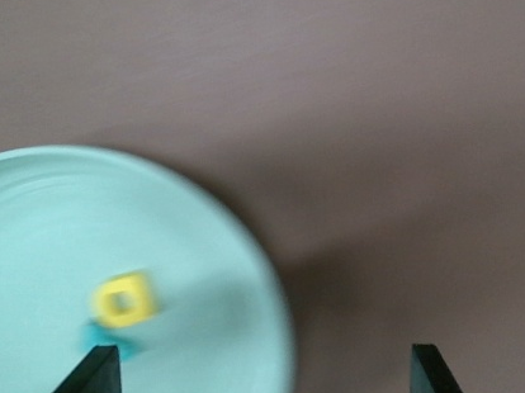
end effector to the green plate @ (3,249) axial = 0.068 meters
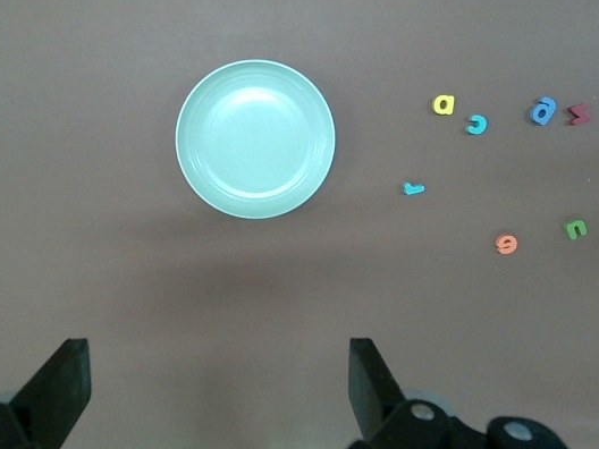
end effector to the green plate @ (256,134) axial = 0.407 meters
